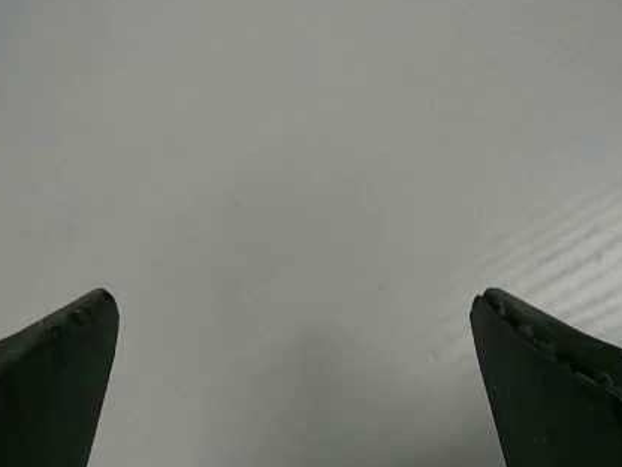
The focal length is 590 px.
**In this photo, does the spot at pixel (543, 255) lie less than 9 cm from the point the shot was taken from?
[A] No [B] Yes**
[A] No

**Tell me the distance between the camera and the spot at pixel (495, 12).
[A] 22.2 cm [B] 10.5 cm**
[A] 22.2 cm

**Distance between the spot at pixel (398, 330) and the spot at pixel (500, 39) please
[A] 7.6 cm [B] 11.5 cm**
[B] 11.5 cm

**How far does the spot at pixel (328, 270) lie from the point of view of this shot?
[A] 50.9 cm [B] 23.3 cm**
[B] 23.3 cm

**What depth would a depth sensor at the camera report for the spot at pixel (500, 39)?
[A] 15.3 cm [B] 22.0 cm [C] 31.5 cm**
[B] 22.0 cm

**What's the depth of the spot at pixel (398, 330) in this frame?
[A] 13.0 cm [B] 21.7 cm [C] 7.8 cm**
[B] 21.7 cm

